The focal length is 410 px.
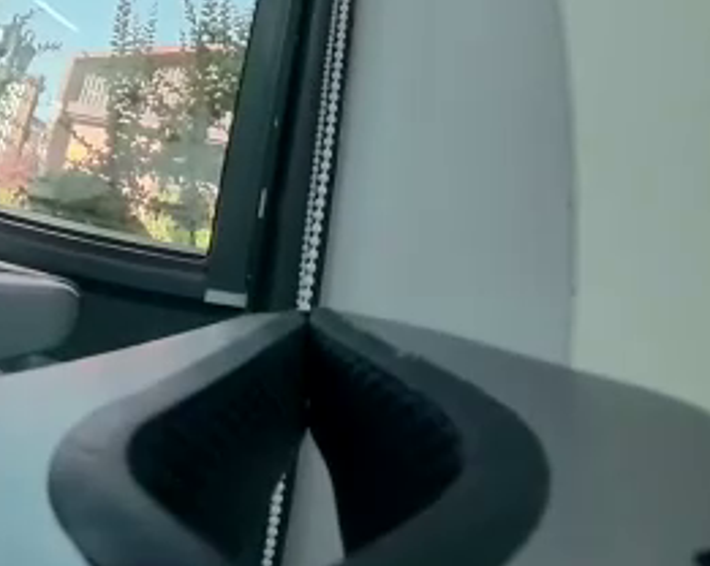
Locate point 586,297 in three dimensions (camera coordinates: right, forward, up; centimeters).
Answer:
(5.9, 10.6, -0.7)

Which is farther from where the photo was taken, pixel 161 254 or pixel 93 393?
pixel 161 254

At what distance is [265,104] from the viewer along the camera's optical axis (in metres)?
0.305

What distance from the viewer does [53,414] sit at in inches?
2.28

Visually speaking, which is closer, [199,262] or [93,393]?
[93,393]

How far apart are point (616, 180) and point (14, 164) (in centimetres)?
51.3

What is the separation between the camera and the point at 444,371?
0.085 meters

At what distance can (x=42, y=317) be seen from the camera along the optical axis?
12.2 centimetres

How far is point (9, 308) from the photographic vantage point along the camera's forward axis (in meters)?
0.109

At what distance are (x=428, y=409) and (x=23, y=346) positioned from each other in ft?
0.412

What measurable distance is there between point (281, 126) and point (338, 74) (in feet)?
0.215

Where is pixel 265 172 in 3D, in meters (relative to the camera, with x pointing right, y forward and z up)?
(-0.071, 0.314, 0.084)

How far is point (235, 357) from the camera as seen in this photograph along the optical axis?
86 mm

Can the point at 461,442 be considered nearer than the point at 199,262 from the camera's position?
Yes

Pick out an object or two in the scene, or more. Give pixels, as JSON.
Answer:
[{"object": "bead chain", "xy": [330, 85]}]

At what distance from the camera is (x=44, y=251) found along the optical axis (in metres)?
0.274

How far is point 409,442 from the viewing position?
0.082 metres

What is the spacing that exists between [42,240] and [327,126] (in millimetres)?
245
